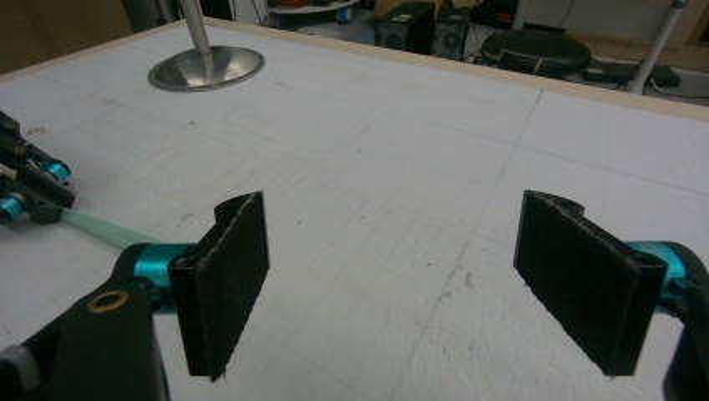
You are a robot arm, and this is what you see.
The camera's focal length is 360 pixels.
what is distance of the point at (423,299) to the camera about 20.7 centimeters
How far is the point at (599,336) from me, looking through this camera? about 7.2 centimeters
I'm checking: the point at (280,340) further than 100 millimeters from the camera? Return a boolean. true
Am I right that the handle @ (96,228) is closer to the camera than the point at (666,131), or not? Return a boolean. true
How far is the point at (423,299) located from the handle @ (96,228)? about 23.1 centimeters
